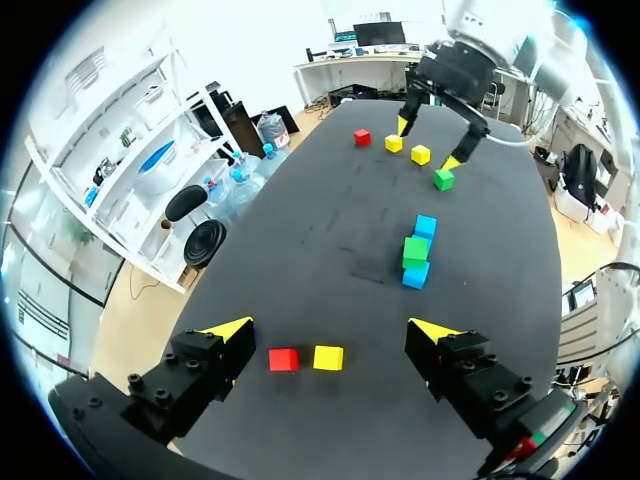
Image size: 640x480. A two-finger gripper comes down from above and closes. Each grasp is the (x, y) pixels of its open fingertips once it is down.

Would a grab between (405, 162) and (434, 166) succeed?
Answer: No

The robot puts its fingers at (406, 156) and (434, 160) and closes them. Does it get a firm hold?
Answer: Yes

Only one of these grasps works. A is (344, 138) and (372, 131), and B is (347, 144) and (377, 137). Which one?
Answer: B

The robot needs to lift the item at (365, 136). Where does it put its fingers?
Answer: [[350, 142], [376, 138]]

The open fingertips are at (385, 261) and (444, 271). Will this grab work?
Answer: Yes

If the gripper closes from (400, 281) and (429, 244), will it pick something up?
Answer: Yes

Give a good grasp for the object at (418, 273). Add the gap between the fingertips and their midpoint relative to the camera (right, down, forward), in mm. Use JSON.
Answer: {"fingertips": [[394, 261], [435, 268]], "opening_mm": 59, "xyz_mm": [115, 28, 267]}

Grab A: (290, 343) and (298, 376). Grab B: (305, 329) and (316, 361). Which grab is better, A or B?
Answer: A

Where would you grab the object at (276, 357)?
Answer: [[281, 345], [284, 376]]

